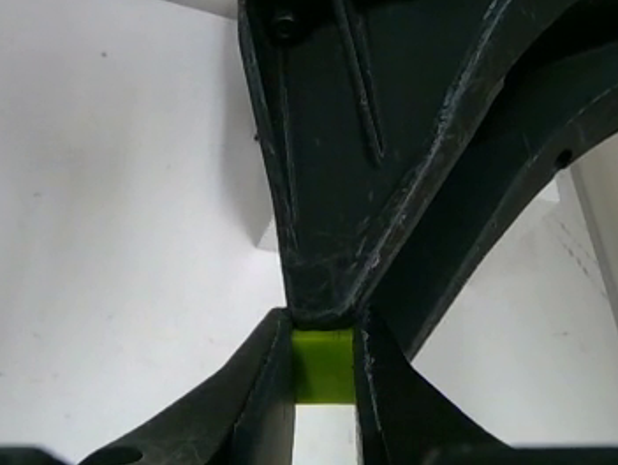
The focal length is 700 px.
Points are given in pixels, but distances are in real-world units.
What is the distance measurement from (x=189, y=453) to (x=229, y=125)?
532 millimetres

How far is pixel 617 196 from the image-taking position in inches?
27.60

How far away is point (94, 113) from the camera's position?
55.4 centimetres

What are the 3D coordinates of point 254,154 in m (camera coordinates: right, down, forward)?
(-0.045, -0.065, 0.585)

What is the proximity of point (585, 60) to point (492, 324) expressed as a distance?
416 millimetres

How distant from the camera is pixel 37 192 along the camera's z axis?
498mm

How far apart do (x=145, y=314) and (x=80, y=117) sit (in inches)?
6.86

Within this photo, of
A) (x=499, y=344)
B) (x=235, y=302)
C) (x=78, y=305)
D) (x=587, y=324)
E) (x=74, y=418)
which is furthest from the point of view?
(x=587, y=324)

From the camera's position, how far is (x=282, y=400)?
0.11 metres

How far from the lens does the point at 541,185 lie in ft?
0.60

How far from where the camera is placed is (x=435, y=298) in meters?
0.16

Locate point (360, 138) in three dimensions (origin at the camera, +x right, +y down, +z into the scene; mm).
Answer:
(11, -20, 147)

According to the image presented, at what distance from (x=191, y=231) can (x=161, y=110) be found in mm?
118

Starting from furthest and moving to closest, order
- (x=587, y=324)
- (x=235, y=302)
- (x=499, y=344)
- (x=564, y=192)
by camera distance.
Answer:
(x=564, y=192) → (x=587, y=324) → (x=499, y=344) → (x=235, y=302)

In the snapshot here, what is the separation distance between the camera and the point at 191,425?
0.286 feet

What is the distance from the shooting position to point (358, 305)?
0.441ft

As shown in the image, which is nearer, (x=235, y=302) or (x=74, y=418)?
(x=74, y=418)

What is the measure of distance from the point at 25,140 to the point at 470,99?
1.474ft

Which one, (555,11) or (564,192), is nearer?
(555,11)

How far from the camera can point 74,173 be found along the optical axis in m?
0.52

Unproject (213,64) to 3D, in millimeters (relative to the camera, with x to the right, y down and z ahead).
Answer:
(-84, -150, 627)

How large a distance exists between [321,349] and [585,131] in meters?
0.10
